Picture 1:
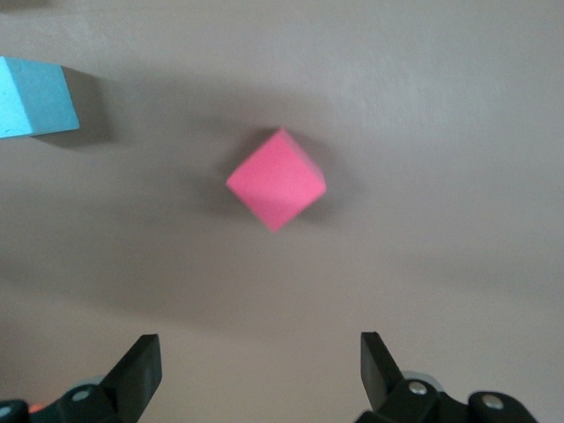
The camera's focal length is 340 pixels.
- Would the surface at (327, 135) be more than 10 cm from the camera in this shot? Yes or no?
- Yes
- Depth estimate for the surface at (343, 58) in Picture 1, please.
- 29.6 cm
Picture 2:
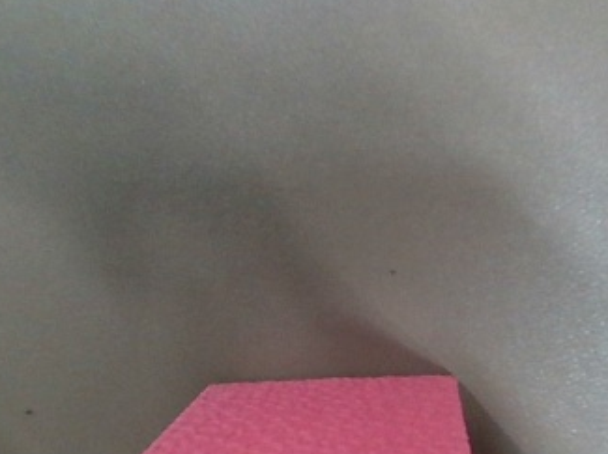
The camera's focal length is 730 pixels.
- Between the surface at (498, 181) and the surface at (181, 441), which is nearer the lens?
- The surface at (181, 441)
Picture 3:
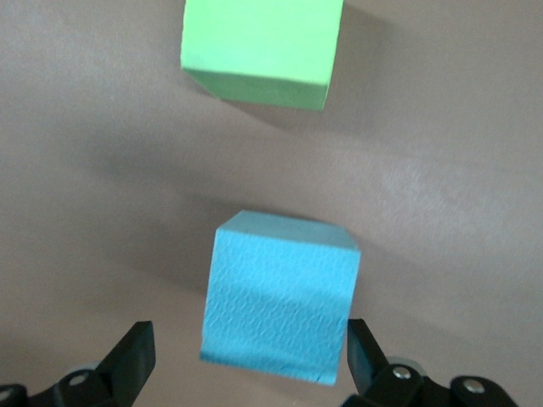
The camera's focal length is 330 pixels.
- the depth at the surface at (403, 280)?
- 19.0 cm
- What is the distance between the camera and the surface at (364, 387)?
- 11.8 cm
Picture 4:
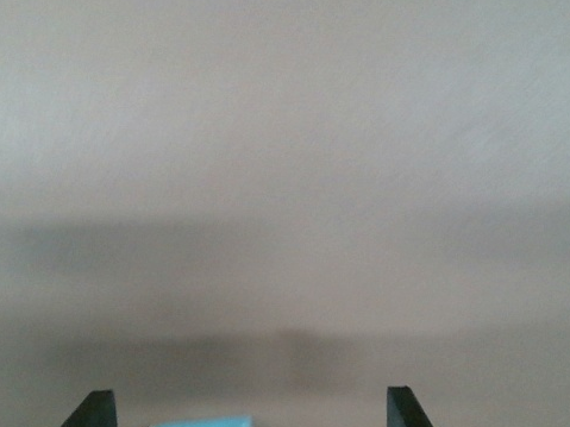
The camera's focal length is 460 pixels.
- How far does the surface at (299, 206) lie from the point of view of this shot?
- 24.5 cm
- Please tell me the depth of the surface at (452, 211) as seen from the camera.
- 24.1 cm
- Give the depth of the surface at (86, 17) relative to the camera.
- 24.3 cm
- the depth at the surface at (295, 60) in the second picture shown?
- 17.4 cm
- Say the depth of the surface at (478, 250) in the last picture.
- 24.2 cm
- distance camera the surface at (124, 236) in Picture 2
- 18.3 cm
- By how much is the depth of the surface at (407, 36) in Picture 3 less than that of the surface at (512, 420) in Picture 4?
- 7.5 cm
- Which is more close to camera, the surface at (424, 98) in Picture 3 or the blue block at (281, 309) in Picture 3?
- The blue block at (281, 309) in Picture 3
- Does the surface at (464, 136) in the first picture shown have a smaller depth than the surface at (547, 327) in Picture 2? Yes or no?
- No
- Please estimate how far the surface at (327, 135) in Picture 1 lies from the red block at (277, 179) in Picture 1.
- 8.2 cm
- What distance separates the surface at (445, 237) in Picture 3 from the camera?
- 18.5 cm
